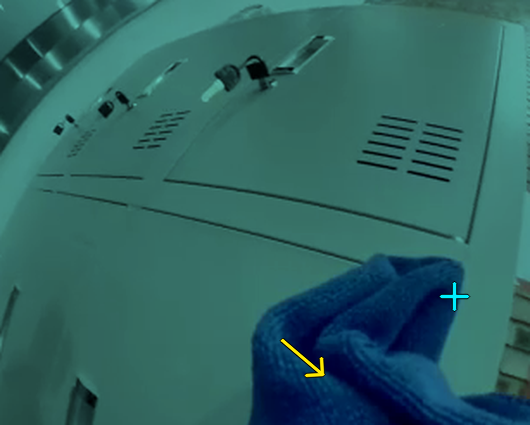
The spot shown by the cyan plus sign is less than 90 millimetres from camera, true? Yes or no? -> Yes.
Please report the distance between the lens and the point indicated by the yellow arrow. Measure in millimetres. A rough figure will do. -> 45 millimetres.
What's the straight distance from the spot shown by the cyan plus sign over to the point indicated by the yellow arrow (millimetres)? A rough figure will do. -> 45 millimetres.
